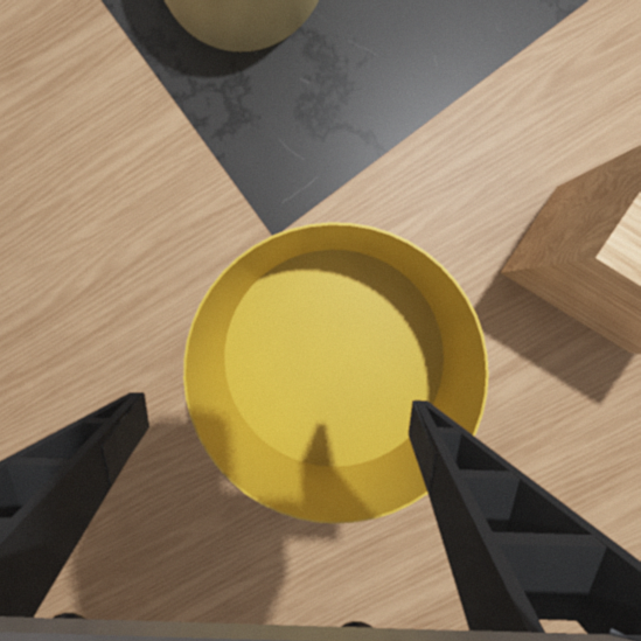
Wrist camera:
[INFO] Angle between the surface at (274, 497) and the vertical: 3°
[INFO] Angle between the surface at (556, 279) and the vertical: 0°
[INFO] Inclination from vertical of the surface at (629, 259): 90°
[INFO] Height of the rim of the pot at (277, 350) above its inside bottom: 2.0 in
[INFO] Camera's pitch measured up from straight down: 3°
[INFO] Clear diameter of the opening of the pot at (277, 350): 5.5 in
